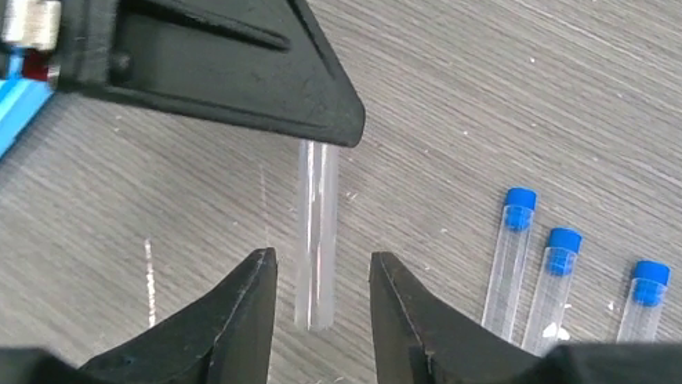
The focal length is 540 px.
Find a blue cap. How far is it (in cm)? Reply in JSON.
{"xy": [650, 275], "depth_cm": 22.4}
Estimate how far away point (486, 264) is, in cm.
23.8
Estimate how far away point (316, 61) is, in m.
0.15
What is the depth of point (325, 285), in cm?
23.6
